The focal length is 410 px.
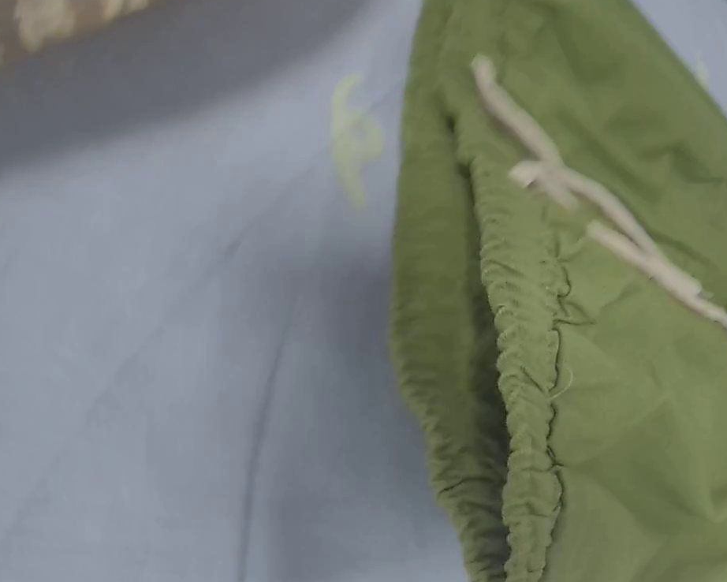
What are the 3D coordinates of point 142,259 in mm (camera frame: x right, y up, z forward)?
(-70, 12, 132)

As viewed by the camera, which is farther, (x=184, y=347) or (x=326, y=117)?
(x=326, y=117)

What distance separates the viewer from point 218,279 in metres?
0.139

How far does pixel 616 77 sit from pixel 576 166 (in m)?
0.069

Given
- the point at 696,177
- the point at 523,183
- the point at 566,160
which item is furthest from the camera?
the point at 696,177

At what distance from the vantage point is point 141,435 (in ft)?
0.395

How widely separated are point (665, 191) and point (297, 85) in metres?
0.216

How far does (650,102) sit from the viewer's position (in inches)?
7.91

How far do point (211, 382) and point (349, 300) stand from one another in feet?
0.177

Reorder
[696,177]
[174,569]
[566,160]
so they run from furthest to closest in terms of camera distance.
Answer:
1. [696,177]
2. [566,160]
3. [174,569]

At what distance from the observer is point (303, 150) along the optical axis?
157mm

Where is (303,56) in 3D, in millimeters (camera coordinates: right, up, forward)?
(-28, 93, 164)

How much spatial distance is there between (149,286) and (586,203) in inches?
7.10

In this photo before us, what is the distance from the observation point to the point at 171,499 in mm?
118

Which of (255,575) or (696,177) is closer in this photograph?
(255,575)

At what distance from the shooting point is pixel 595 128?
0.627ft

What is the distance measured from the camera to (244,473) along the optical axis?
0.418ft

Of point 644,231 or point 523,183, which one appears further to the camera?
point 644,231

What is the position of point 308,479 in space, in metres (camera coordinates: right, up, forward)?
(-0.022, -0.062, 0.133)

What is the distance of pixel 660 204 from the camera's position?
21.1cm

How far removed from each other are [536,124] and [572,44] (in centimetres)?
6.4

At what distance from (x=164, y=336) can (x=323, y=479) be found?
0.070 metres

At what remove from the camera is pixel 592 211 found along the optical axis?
17.9cm
